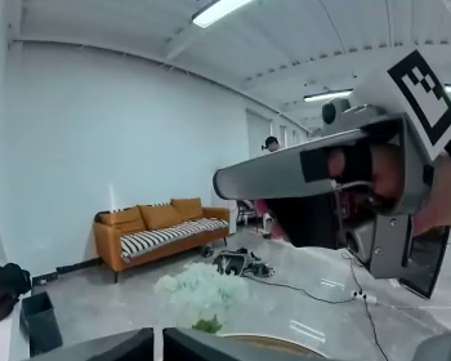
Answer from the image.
Q: Estimate the camera's range to the orange sofa near (158, 228). Tell me briefly.
A: The orange sofa near (158, 228) has a depth from the camera of 7.3ft.
Q: How much distance lies between the orange sofa near (158, 228) and the spot at (79, 138), point to point? Tell me briefly.
A: As the crow flies, the orange sofa near (158, 228) to the spot at (79, 138) is 4.9ft.
Q: Does the camera see the spot at (79, 138) from a shorter distance than the spot at (267, 83)?
A: yes
Q: Distance of the spot at (47, 126) relative to the spot at (304, 320)? Tell me briefly.
A: The estimated distance from the spot at (47, 126) to the spot at (304, 320) is 9.9ft.
